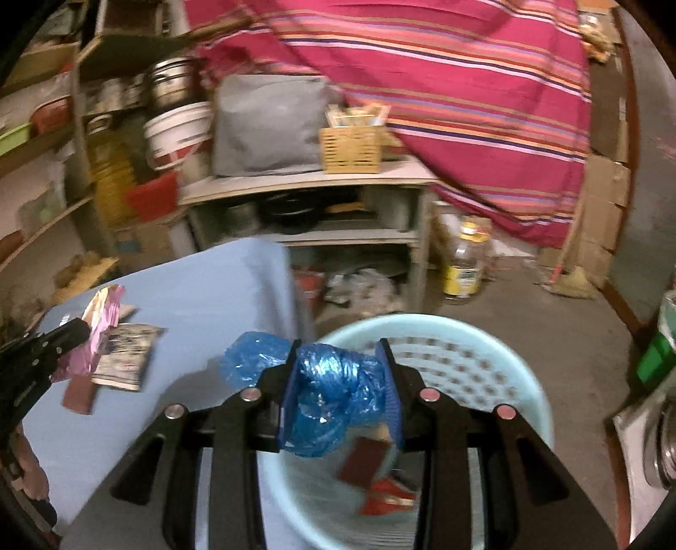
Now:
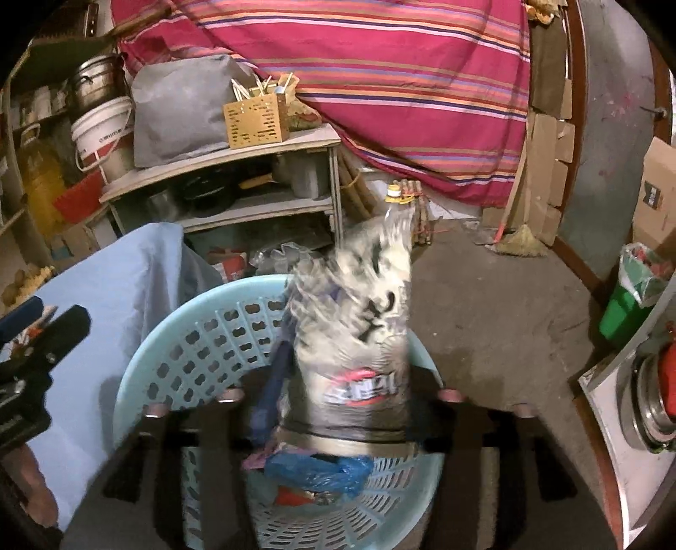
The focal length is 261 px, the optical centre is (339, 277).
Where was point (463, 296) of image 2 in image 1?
[520, 334]
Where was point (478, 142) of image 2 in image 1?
[543, 184]
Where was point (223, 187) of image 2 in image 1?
[312, 209]
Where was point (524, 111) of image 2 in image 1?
[585, 153]
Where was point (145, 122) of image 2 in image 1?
[232, 133]
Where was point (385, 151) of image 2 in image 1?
[459, 187]
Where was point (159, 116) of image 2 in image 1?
[246, 128]
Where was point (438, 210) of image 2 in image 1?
[501, 247]
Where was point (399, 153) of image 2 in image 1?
[472, 190]
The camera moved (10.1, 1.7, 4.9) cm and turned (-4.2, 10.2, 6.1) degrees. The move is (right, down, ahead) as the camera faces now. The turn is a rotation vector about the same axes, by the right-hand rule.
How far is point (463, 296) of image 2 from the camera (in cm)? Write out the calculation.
Match in image 1: (520, 334)
Lens distortion: too large to triangulate
Estimated depth ≈ 91.1 cm
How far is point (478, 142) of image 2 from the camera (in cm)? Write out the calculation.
Match in image 1: (543, 184)
Lens distortion: too large to triangulate
Estimated depth ≈ 94.1 cm
